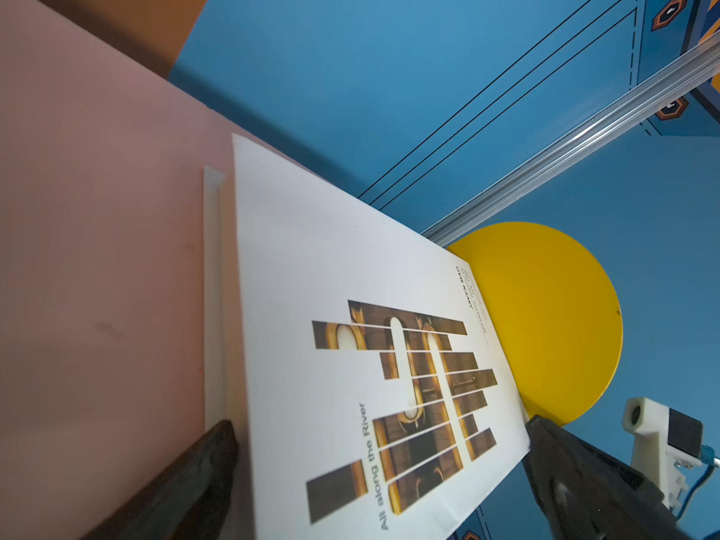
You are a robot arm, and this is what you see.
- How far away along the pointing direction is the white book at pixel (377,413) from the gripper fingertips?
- 29 millimetres.
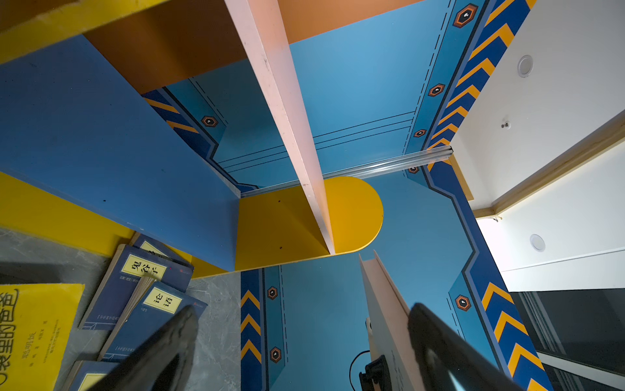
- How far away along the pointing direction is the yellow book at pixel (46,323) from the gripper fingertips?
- 127 millimetres.
